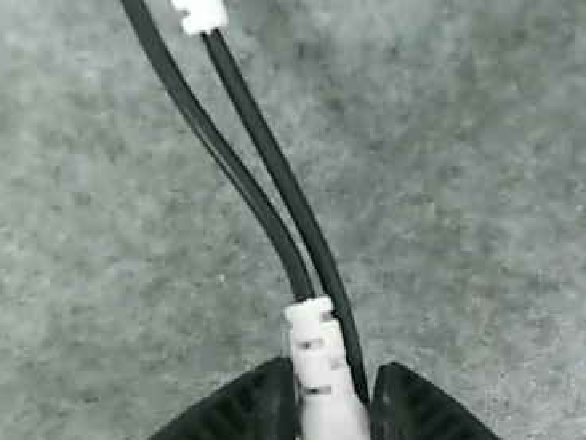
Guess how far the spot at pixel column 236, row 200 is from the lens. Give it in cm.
14.7 cm
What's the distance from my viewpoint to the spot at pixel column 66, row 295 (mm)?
156 mm
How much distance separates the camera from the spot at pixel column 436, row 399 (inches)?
4.7 in
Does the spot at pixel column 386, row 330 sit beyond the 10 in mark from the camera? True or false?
False
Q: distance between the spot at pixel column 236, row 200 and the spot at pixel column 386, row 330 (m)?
0.043 m
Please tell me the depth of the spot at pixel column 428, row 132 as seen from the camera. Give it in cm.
14.1 cm
